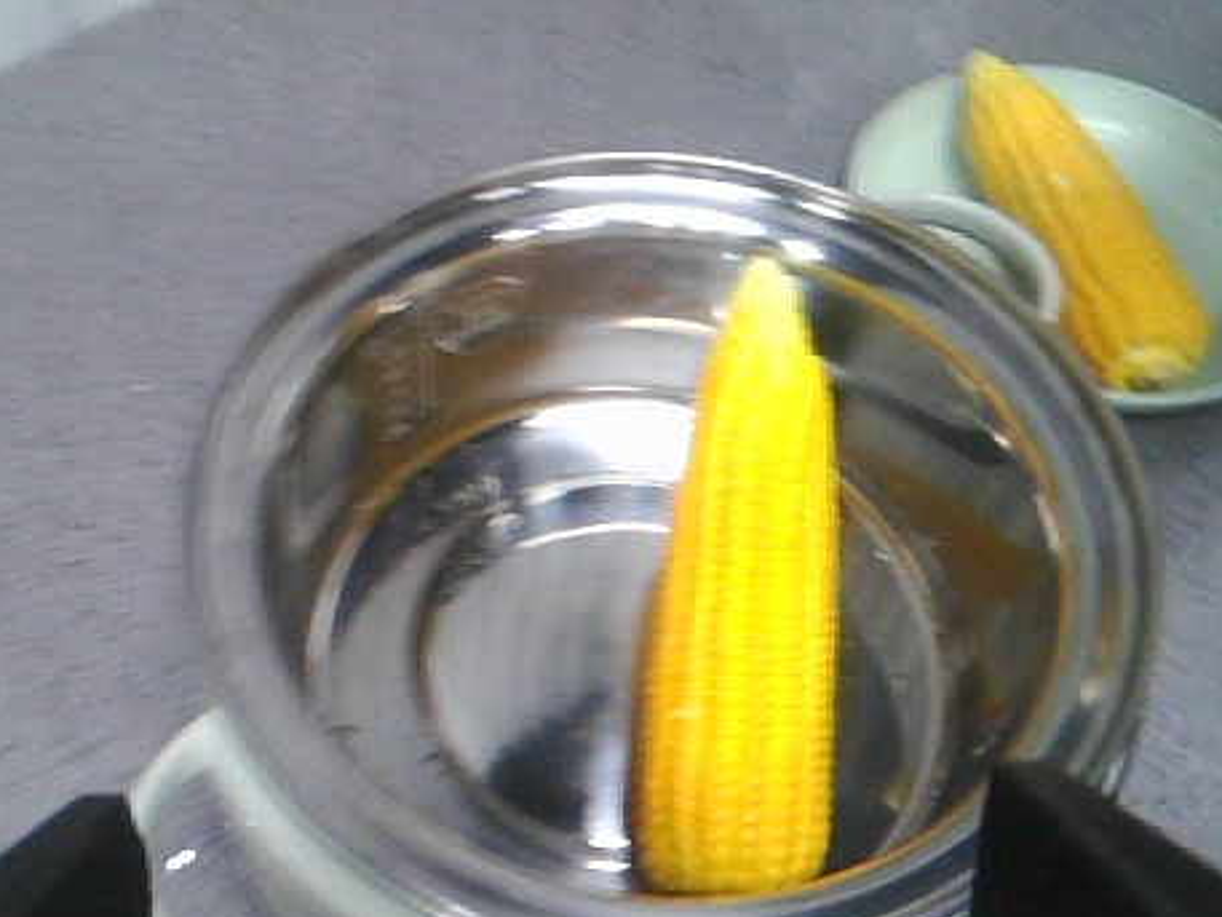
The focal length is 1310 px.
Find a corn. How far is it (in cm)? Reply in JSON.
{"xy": [1137, 322], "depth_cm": 48.7}
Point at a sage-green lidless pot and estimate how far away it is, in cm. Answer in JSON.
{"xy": [447, 437], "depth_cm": 41.6}
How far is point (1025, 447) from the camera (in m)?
0.352
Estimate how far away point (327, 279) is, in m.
0.362
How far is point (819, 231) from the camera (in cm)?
38.0
